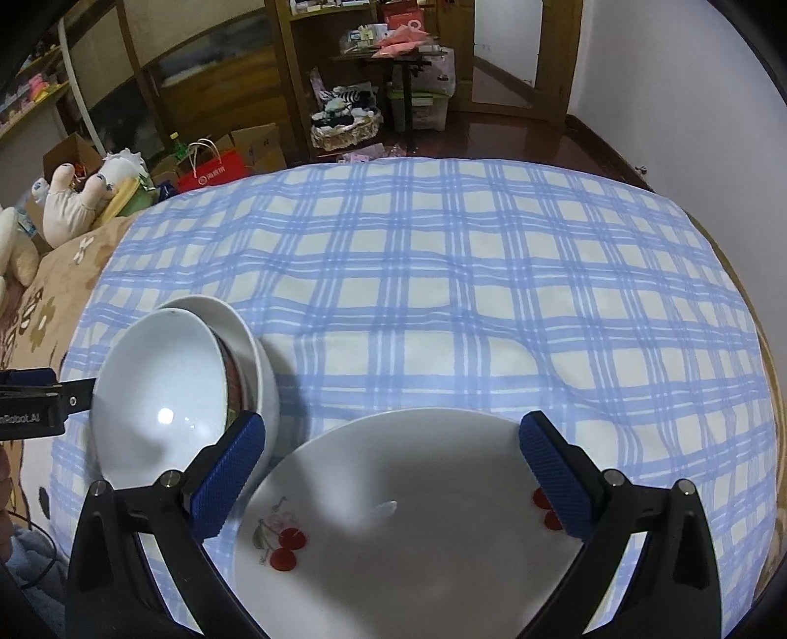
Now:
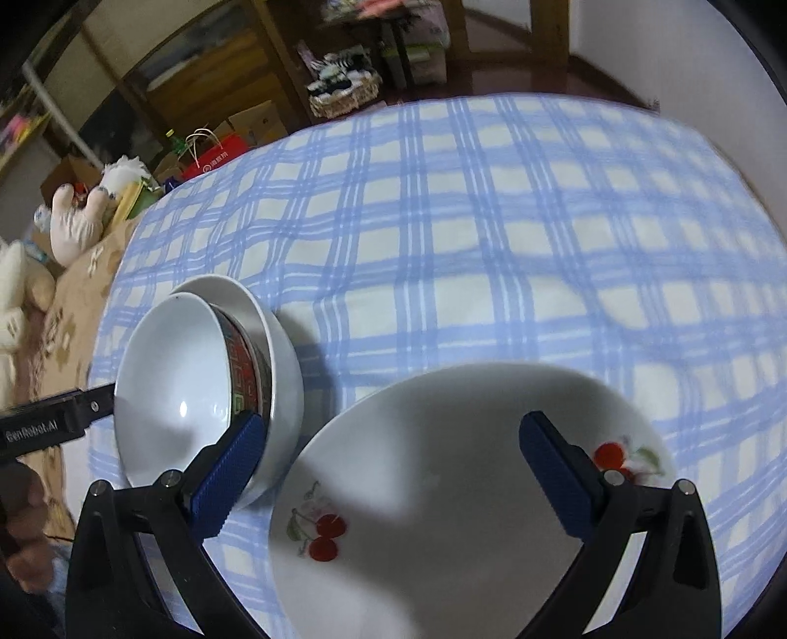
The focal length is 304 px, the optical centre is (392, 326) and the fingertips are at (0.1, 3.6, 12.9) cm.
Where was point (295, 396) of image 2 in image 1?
[272, 418]
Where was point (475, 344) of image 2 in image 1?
[435, 392]
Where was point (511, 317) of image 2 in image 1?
[469, 372]
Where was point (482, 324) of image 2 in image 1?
[443, 375]
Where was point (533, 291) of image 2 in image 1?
[492, 351]
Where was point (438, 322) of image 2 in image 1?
[405, 369]
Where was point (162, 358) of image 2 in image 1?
[147, 366]
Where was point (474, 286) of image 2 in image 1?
[440, 341]
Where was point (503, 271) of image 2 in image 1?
[467, 330]
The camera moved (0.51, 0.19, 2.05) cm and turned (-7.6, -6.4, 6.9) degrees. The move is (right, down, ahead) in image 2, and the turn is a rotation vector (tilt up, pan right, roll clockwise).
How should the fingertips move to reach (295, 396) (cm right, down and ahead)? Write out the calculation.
In image 1: (272, 418)
Lens distortion: too large to triangulate
Depth ≈ 12.8 cm
Right of the camera ≈ -4.3 cm
Down from the camera ≈ 3.1 cm
From the fingertips = (right, down, depth) - fingertips = (-4.3, 3.1, 12.8) - (0.1, 3.6, 12.9) = (-4.4, -0.5, -0.1) cm
Between the fingers? maybe
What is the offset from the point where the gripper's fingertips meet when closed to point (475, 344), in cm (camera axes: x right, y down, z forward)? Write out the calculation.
In image 1: (435, 392)
Lens distortion: small
Corrected for the turn = (435, 392) rotated by (7.6, 6.4, -6.9) degrees = (474, 344)
Parallax in x = 474 - 475 = -1 px, too small to triangulate
Depth ≈ 14.2 cm
Right of the camera = (x - centre x) × depth / focal length = (475 - 392) × 14.2 / 304 = 3.9 cm
Down from the camera = (y - centre y) × depth / focal length = (344 - 326) × 14.2 / 304 = 0.8 cm
From the fingertips = (right, down, depth) - fingertips = (3.9, 0.8, 14.2) - (0.1, 3.6, 12.9) = (3.8, -2.8, 1.3) cm
Between the fingers? no
